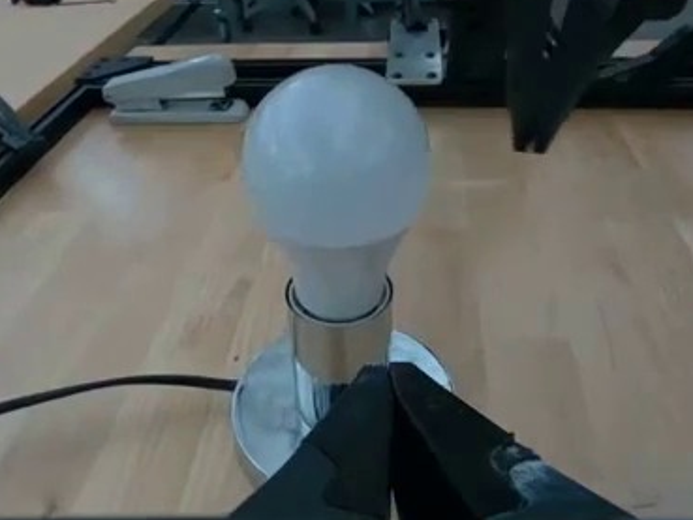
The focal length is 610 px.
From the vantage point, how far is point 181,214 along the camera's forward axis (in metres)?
0.421

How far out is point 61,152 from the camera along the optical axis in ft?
1.644

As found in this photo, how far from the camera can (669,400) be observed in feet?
0.913

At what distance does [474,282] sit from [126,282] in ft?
0.675

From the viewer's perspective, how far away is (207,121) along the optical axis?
1.765ft

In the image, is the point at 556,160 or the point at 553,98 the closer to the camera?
the point at 553,98

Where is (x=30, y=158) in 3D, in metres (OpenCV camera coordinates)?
(-0.253, -0.081, 0.481)

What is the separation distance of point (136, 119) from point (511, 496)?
544mm

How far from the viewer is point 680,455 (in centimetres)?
25.5

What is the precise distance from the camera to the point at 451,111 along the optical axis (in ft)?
1.790

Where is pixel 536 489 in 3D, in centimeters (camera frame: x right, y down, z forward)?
(2.0, 2.4, 6.3)

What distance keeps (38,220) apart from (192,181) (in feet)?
0.364

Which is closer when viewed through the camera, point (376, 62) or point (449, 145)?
point (449, 145)

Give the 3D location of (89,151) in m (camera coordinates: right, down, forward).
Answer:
(-0.215, -0.091, 0.503)

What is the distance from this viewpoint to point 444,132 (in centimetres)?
51.4

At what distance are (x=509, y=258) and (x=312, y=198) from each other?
0.719 ft

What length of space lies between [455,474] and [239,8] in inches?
145.04

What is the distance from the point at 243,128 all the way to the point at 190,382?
0.967 ft

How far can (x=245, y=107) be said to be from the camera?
54.8 centimetres

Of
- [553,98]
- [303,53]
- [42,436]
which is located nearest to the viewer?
[553,98]

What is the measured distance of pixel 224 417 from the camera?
278 mm

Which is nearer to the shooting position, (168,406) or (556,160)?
(168,406)

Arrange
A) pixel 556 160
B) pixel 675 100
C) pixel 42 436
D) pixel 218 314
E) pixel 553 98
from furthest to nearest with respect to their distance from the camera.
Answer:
pixel 675 100 → pixel 556 160 → pixel 218 314 → pixel 42 436 → pixel 553 98
